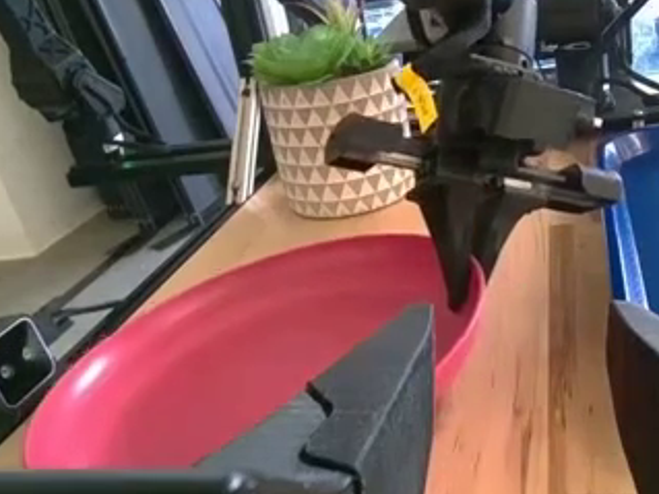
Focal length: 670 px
What is the depth value of the spot at 189,91? (in centimeters) Number only. 281.9
Need the farther of the spot at 238,309 and the spot at 459,193 from the camera. spot at 238,309
How far back from the spot at 354,85 is the spot at 11,267 along the optical axis? (in centimeters) Number only. 209.4
